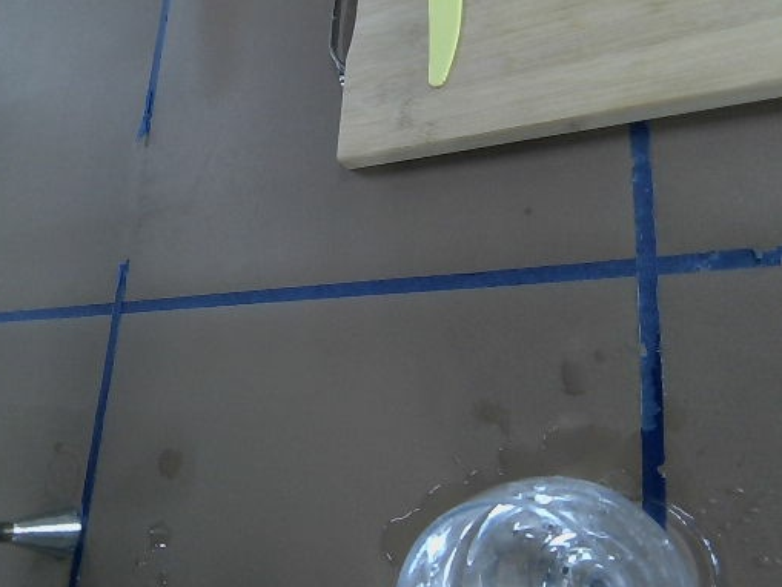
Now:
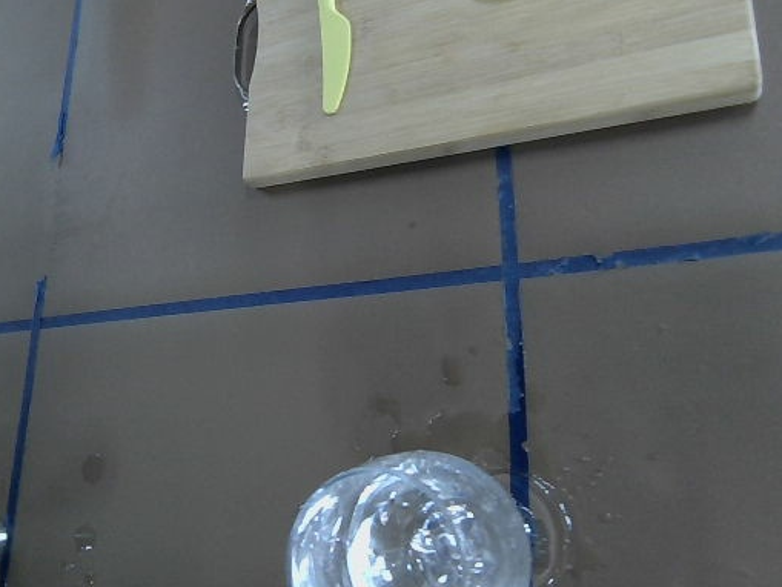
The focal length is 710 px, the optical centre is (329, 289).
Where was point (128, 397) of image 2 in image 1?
[208, 389]
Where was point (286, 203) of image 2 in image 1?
[384, 186]
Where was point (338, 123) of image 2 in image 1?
[445, 97]
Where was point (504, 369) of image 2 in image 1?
[636, 379]
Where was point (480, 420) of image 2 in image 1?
[605, 436]
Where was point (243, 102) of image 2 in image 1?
[339, 75]
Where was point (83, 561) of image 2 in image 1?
[157, 560]
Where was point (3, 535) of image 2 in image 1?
[77, 526]
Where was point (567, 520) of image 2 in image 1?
[714, 561]
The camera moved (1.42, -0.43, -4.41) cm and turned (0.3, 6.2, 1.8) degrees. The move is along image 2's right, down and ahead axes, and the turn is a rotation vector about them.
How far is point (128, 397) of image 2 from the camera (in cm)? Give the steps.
In image 1: (208, 389)
Lens distortion: small
Corrected for the turn = (208, 389) rotated by (-0.3, -6.2, -1.8) degrees = (130, 400)
Parallax in y = 400 − 397 = 3 px, too small to triangulate
Estimated depth ≈ 54.2 cm
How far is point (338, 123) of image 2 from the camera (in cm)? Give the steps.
In image 1: (445, 97)
Lens distortion: small
Corrected for the turn = (445, 97) rotated by (-0.3, -6.2, -1.8) degrees = (361, 101)
Parallax in x = 361 − 338 = 23 px
Pixels from centre = 361 − 329 = 32 px
Depth = (focal length × move right − pixels from centre × move ahead) / parallax = (710 × 1.42 − 32 × (-4.41)) / 23 = (1008.2 − (-141.12)) / 23 = 1149.32 / 23 = 50.0 cm
